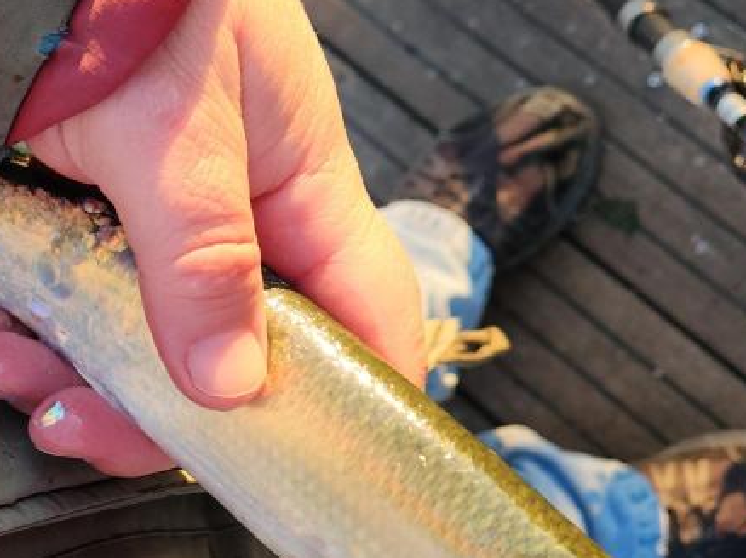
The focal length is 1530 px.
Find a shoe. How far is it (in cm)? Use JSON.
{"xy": [513, 170], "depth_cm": 98.8}
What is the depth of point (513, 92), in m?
1.027
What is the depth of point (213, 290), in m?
0.545
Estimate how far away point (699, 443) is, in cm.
96.7
